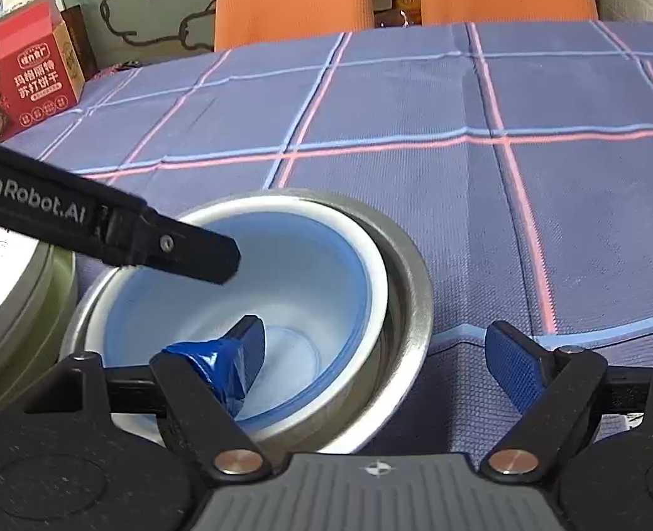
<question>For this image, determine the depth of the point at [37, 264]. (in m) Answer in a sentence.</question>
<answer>The depth of the point at [37, 264] is 0.217 metres.</answer>
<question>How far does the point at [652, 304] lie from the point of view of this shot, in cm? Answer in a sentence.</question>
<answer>In this image, the depth of the point at [652, 304] is roughly 17.3 centimetres.</answer>
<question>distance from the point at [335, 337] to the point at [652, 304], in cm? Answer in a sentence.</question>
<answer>The segment joining the point at [335, 337] and the point at [652, 304] has a length of 14.2 centimetres.</answer>
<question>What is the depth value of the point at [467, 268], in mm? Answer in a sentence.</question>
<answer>The estimated depth of the point at [467, 268] from the camera is 217 millimetres.</answer>
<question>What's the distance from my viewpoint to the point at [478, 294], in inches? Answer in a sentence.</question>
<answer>The z-distance from the camera to the point at [478, 294] is 8.0 inches.</answer>
